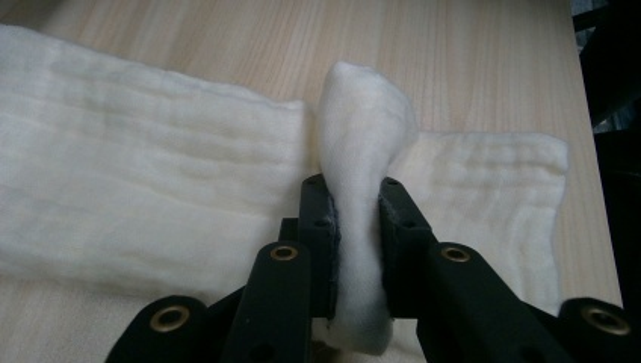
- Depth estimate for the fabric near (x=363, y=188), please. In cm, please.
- Around 9.1 centimeters.
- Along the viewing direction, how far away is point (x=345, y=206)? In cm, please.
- Roughly 8.9 centimeters.
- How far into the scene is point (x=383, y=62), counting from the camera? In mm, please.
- Maybe 148 millimeters.
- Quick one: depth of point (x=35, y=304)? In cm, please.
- I'd estimate 9.3 centimeters.
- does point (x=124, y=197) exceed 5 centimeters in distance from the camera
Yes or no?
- Yes.
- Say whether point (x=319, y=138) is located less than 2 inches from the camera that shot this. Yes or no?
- No.
